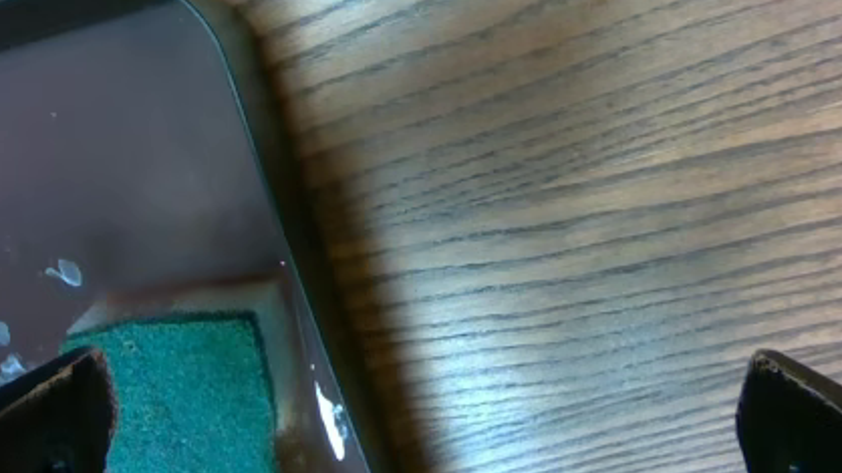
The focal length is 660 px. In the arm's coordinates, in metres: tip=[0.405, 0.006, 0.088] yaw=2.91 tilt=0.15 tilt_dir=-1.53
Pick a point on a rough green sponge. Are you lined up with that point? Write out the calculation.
Rough green sponge: at (190, 459)
Spot straight below the gripper: (438, 175)
Error right in the image: about -0.065 m
Error up in the image: about -0.070 m
Image right, in the arm's axes = (cos(yaw), sin(yaw)) = (cos(2.91), sin(2.91)) = (-0.973, 0.230)
Image up, in the arm's axes = (-sin(yaw), cos(yaw)) = (-0.230, -0.973)
Move = error right * image right + error up * image up = -0.065 * (-0.973, 0.230) + (-0.070) * (-0.230, -0.973) = (0.079, 0.053) m
Target = tip + move = (0.405, 0.006) + (0.079, 0.053) = (0.484, 0.059) m
Length of the move = sqrt(0.079^2 + 0.053^2) = 0.095 m
Lined up (within 0.02 m)? 0.095 >= 0.02, so no
